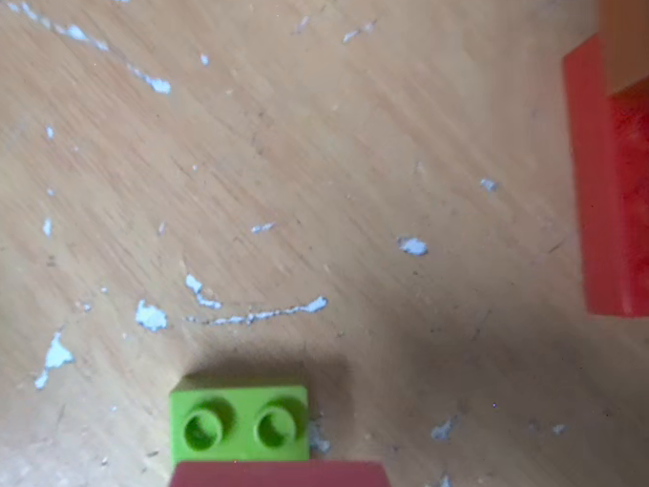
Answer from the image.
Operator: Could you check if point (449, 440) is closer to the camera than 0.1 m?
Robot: no
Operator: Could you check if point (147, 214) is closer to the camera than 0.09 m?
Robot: no
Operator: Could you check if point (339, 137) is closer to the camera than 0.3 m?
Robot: yes
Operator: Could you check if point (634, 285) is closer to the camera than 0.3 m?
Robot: yes
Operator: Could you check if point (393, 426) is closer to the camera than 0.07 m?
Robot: no
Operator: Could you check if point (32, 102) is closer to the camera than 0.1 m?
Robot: no
